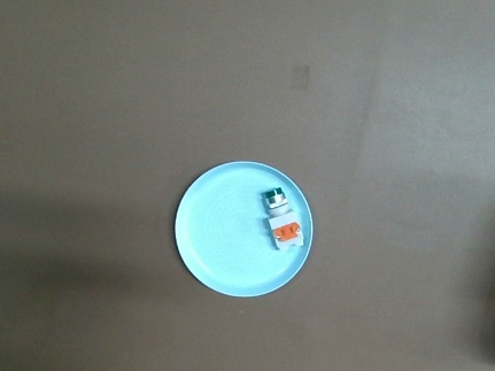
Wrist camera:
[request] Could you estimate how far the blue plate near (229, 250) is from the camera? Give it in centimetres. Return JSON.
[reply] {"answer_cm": 61.4}
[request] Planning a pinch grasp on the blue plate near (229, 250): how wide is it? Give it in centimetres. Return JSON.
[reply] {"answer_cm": 18.4}
